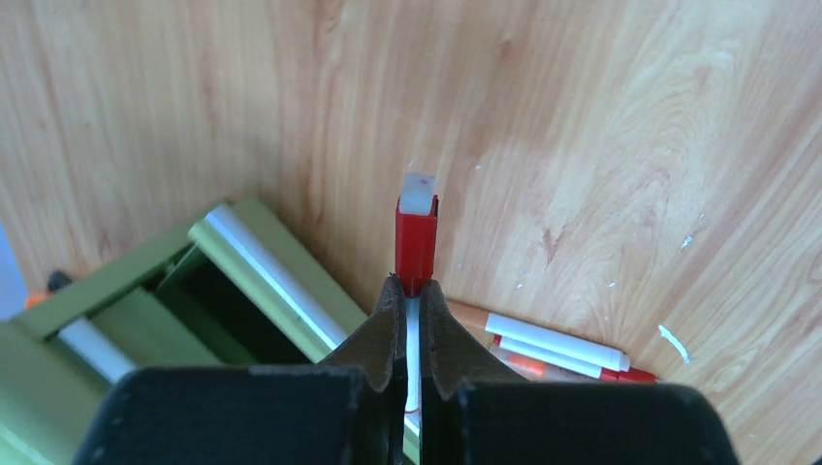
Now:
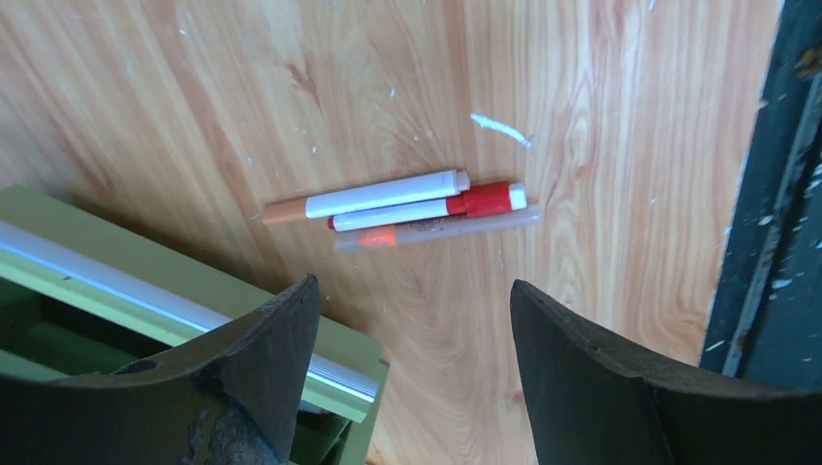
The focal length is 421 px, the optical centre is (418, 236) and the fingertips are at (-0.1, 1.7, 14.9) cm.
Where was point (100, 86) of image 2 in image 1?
[374, 161]
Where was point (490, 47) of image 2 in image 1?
[707, 296]
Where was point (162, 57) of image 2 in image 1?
[445, 172]
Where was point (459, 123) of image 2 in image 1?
[647, 325]
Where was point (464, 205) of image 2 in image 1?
[616, 379]
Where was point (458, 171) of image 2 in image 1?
[624, 354]
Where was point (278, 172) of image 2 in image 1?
[476, 284]
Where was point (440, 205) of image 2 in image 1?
[595, 370]
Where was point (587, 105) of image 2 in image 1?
[750, 360]
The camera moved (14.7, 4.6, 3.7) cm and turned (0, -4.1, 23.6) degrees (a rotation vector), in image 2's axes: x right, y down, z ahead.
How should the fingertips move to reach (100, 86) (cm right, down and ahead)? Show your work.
Match in image 1: (374, 161)
Lens distortion: small
With the camera's turn undone = (374, 161) rotated by (0, 4.1, -23.6) degrees = (377, 179)
Parallax in x = 377 − 100 = 277 px
Pixels from centre = 377 − 418 = -41 px
Depth = (focal length × move right − pixels from centre × move ahead) ÷ parallax = (421 × 14.7 − (-41) × 3.7) ÷ 277 = (6188.7 − (-151.7)) ÷ 277 = 6340.4 ÷ 277 = 22.9 cm
Right of the camera ≈ -17.6 cm
Down from the camera ≈ -8.3 cm
Offset = (right, down, depth) − fingertips = (-17.6, -8.3, 22.9) − (-0.1, 1.7, 14.9) = (-17.5, -10.0, 8.0) cm
If I closed now, would that point be between the fingertips? no
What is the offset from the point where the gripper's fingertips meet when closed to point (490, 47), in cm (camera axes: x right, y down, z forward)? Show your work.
Match in image 1: (707, 296)
Lens distortion: small
With the camera's turn undone = (707, 296) rotated by (0, 4.1, -23.6) degrees = (753, 166)
Parallax in x = 753 − 490 = 263 px
Pixels from centre = 753 − 418 = 335 px
Depth = (focal length × move right − pixels from centre × move ahead) ÷ parallax = (421 × 14.7 − 335 × 3.7) ÷ 263 = (6188.7 − 1239.5) ÷ 263 = 4949.2 ÷ 263 = 18.8 cm
Right of the camera = (x − centre x) × depth ÷ focal length = (490 − 418) × 18.8 ÷ 421 = 3.2 cm
Down from the camera = (y − centre y) × depth ÷ focal length = (47 − 236) × 18.8 ÷ 421 = -8.4 cm
Offset = (right, down, depth) − fingertips = (3.2, -8.4, 18.8) − (-0.1, 1.7, 14.9) = (3.3, -10.1, 3.9) cm
If I closed now, would that point be between the fingertips? no
